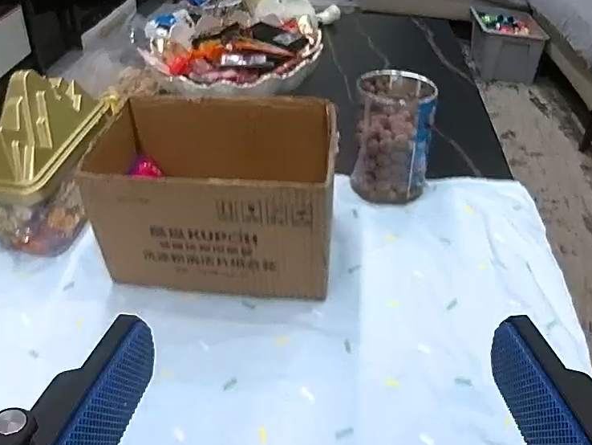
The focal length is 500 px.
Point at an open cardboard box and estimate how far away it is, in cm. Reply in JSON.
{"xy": [217, 206], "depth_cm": 41.5}
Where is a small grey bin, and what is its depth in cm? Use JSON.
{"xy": [508, 36], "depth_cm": 170.7}
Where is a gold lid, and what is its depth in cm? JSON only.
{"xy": [34, 150], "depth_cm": 48.3}
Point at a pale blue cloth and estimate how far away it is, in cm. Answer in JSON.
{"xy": [317, 415], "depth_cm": 38.7}
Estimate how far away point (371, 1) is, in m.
2.005
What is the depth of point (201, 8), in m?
1.046
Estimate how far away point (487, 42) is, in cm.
173.5
